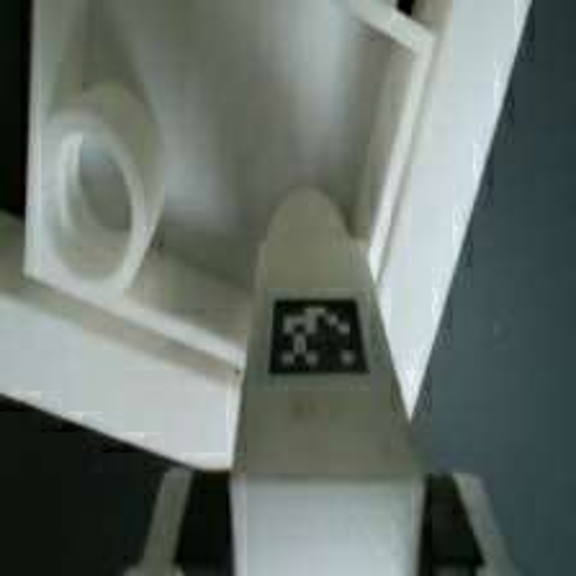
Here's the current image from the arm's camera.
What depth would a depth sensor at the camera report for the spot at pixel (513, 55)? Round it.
11 cm.

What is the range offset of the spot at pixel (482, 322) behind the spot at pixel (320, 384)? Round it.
9 cm.

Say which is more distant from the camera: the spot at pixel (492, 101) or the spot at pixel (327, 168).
The spot at pixel (327, 168).

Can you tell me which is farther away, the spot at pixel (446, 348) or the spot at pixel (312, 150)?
The spot at pixel (446, 348).

